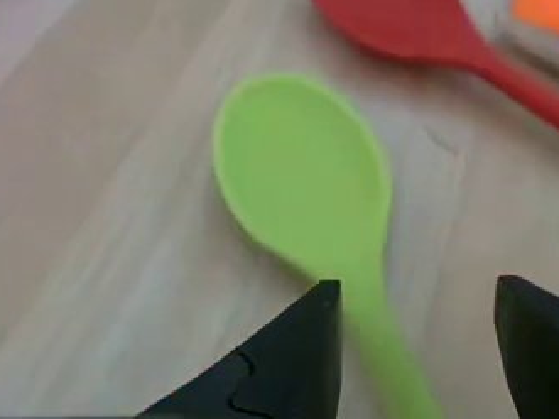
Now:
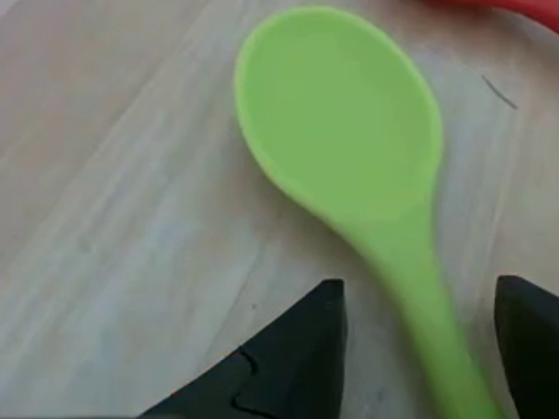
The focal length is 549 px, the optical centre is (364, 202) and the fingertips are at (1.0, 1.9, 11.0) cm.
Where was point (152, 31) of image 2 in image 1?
[137, 94]
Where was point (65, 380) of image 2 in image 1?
[79, 409]
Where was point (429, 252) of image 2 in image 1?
[381, 289]
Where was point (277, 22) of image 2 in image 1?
[248, 89]
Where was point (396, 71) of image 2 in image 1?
[350, 131]
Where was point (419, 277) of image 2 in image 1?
[373, 312]
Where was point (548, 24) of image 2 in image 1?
[484, 79]
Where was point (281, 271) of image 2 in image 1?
[258, 311]
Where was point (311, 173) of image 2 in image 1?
[279, 227]
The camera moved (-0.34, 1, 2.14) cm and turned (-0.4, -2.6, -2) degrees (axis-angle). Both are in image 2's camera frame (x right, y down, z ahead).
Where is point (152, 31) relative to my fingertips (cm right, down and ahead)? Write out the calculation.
Match in image 1: (137, 94)
Lens distortion: small
Without the rotation = (137, 94) rotated by (0.4, 2.6, 2) degrees = (169, 85)
Shift in y = 85 - 31 = 54 px
Pixels from centre = 85 - 202 = -117 px
Depth = (focal length * move down - pixels from centre * move ahead) / shift = (549 * 1 - (-117) * 2.14) / 54 = (549 - (-250.38)) / 54 = 799.38 / 54 = 14.8 cm
Right of the camera = (x - centre x) * depth / focal length = (152 - 364) * 14.8 / 549 = -5.7 cm
Down from the camera = (y - centre y) * depth / focal length = (31 - 202) * 14.8 / 549 = -4.6 cm
From the fingertips = (right, down, depth) - fingertips = (-5.7, -4.6, 14.8) - (1.0, 1.9, 11.0) = (-6.7, -6.5, 3.8) cm
Is that point where the fingertips would close? no
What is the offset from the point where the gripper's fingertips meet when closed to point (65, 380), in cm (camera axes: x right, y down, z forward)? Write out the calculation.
Match in image 1: (79, 409)
Lens distortion: small
Without the rotation = (79, 409) rotated by (0.4, 2.6, 2) degrees = (104, 391)
Shift in x = 104 - 65 = 39 px
Pixels from centre = 104 - 364 = -260 px
Depth = (focal length * move right - pixels from centre * move ahead) / shift = (549 * (-0.34) - (-260) * 2.14) / 39 = (-186.66 - (-556.4)) / 39 = 369.74 / 39 = 9.5 cm
Right of the camera = (x - centre x) * depth / focal length = (65 - 364) * 9.5 / 549 = -5.2 cm
Down from the camera = (y - centre y) * depth / focal length = (380 - 202) * 9.5 / 549 = 3.1 cm
From the fingertips = (right, down, depth) - fingertips = (-5.2, 3.1, 9.5) - (1.0, 1.9, 11.0) = (-6.2, 1.2, -1.5) cm
Is that point where the fingertips would close? no
